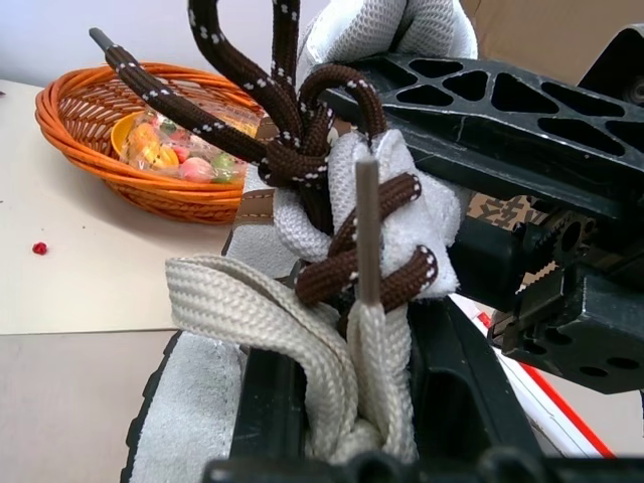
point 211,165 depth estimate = 0.39 m.
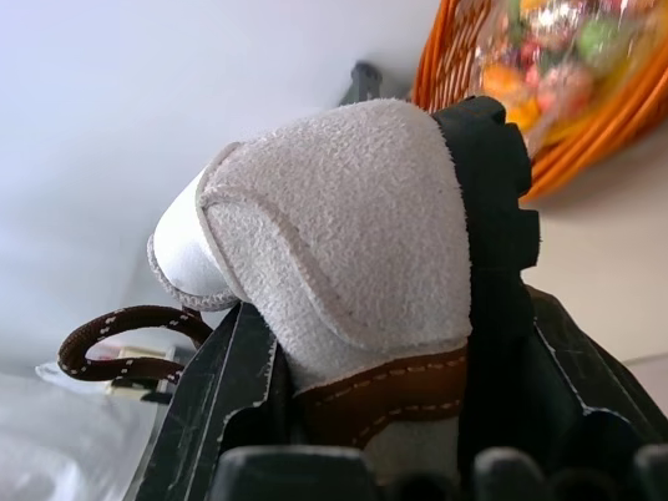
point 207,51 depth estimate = 0.62 m.
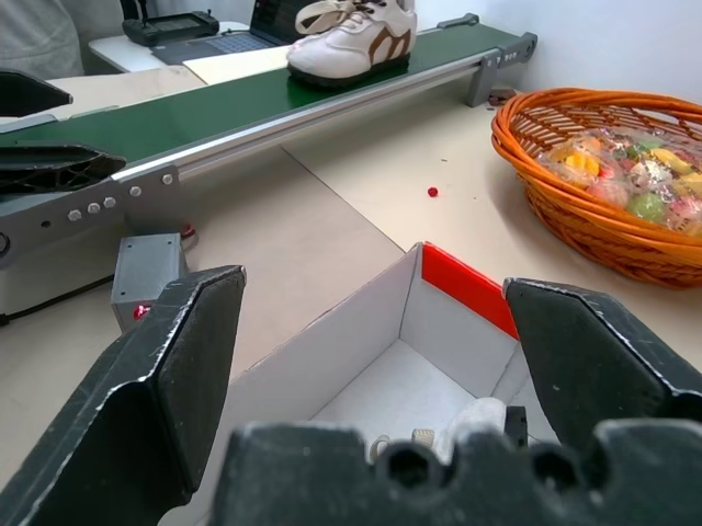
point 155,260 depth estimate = 0.27 m.
